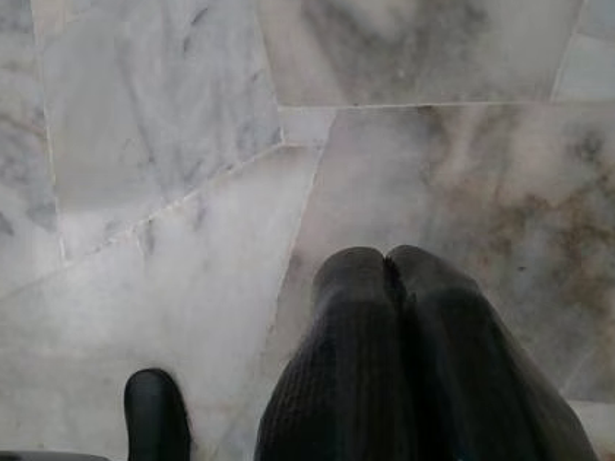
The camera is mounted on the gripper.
The distance between the lens and the point at [70, 35] is 790 mm.
The real-world distance between the point at [70, 35] and the point at [579, 381] is approximately 754 mm.
The estimated distance from the point at [40, 365] to the point at [437, 180] is 532 mm.
The point at [437, 180] is at a depth of 659 mm.
